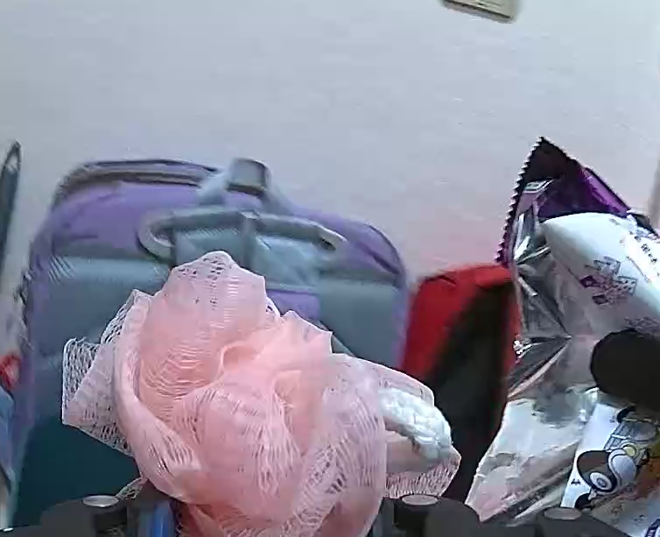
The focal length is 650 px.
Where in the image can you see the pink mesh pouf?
[258,402]

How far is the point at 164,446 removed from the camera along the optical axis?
0.355ft

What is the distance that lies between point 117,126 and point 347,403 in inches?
21.39

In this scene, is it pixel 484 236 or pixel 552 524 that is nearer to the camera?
pixel 552 524

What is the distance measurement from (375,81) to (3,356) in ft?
1.51

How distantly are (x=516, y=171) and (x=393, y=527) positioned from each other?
0.64 m

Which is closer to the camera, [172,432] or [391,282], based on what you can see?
[172,432]

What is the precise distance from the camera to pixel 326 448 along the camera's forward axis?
0.11 metres

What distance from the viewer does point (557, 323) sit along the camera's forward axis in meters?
0.19

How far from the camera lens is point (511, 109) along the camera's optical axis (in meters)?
0.67

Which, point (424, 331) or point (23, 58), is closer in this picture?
point (23, 58)

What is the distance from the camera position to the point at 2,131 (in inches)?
22.41

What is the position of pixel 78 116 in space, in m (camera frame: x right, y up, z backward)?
(-0.237, 0.149, -0.583)

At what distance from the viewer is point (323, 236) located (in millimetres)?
490

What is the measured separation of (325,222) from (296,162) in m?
0.17

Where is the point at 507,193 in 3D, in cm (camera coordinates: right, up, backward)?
(19.6, 8.4, -70.2)

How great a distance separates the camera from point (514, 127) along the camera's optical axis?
0.68 metres

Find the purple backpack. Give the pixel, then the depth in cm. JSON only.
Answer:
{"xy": [179, 237], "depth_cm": 45.7}

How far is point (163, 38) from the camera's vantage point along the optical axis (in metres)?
0.58
